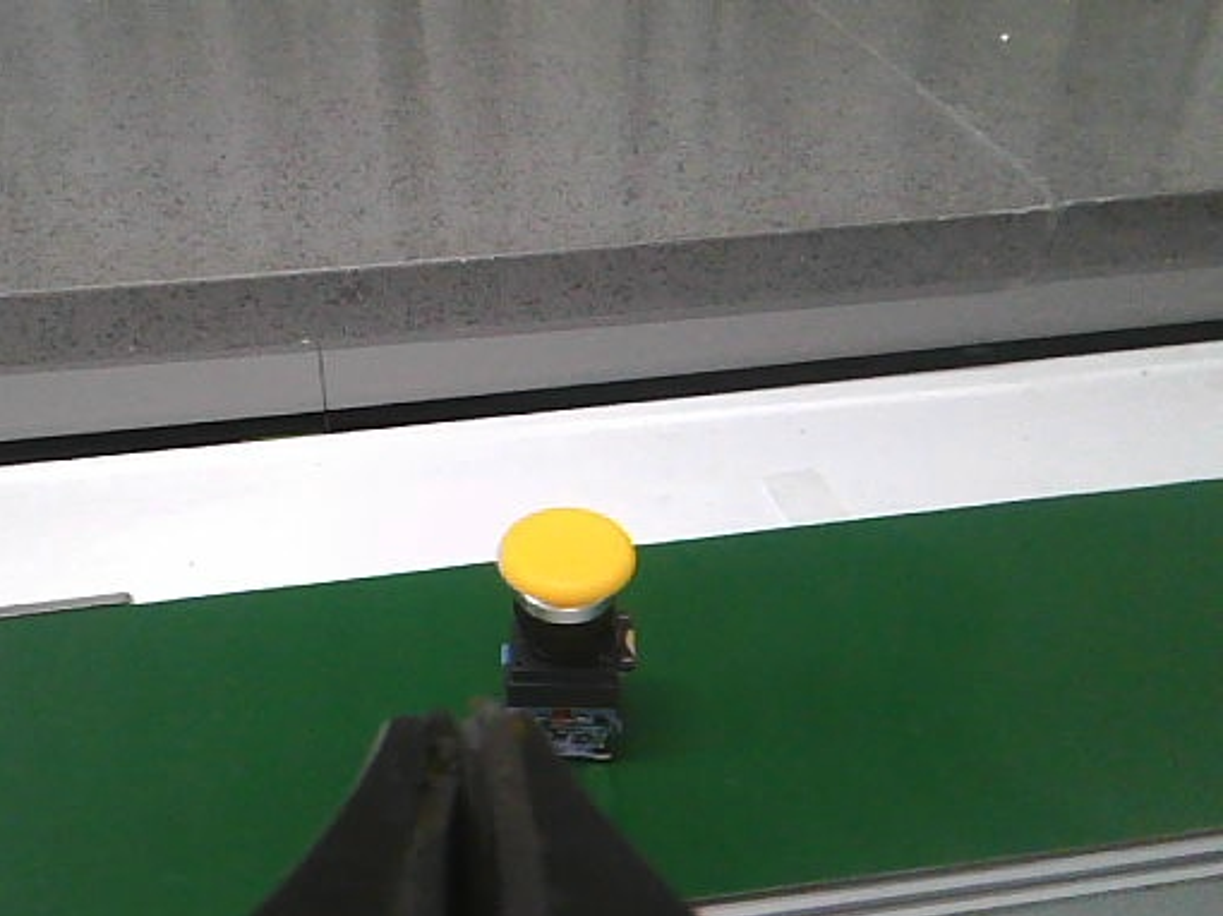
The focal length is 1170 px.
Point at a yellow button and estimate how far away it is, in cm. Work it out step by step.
Location: (564, 557)
Opposite edges: (499, 558), (634, 558)
Span in pixels = 634 - 499 = 135 px
True span ≈ 3.7 cm
Depth = focal length * true span / span in pixels = 1170 * 3.7 / 135 = 32.1 cm
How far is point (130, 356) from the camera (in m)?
0.58
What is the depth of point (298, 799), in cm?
35.7
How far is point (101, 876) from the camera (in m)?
0.34
